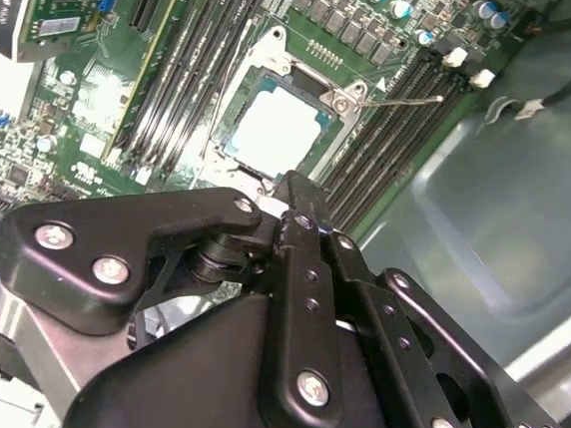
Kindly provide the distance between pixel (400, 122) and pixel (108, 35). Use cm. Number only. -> 17.9
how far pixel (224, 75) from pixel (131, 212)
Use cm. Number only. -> 16.6
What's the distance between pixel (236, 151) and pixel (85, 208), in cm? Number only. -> 17.2
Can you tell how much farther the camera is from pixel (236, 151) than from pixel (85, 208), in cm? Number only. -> 16.8
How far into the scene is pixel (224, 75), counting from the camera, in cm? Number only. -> 23.0
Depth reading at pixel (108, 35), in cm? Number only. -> 21.9
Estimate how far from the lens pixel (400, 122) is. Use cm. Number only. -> 24.5
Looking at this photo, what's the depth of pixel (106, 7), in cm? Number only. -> 20.7
